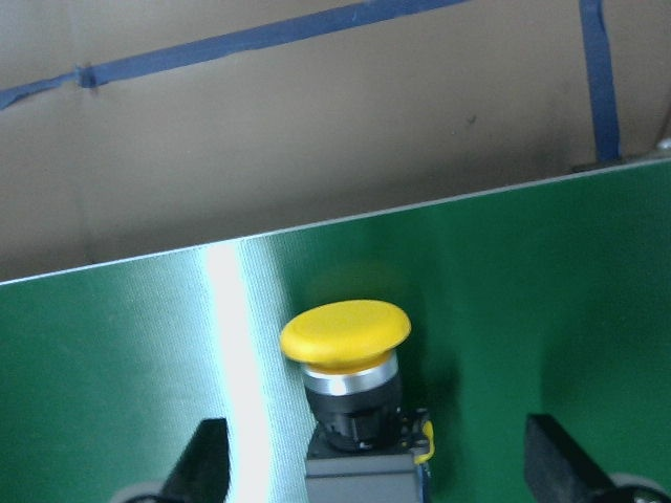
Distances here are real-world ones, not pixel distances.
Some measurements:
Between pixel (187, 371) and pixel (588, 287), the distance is 14.2cm.
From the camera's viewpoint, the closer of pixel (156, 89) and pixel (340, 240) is pixel (340, 240).
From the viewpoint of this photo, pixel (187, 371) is 18.1cm away.
